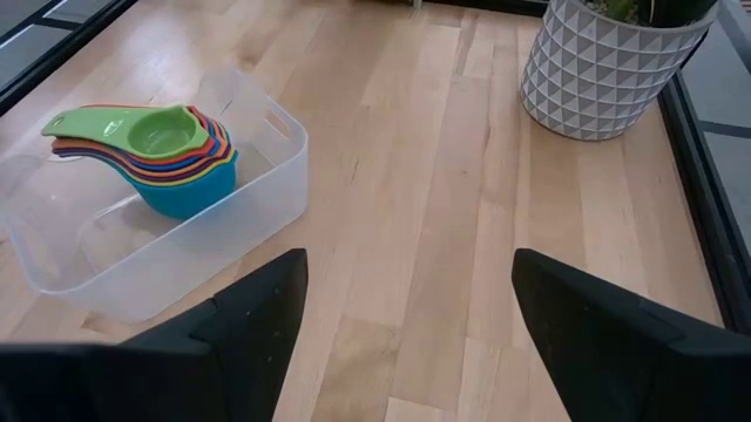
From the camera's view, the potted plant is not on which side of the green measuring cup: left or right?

Left.

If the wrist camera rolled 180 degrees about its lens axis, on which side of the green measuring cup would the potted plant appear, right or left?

Left.

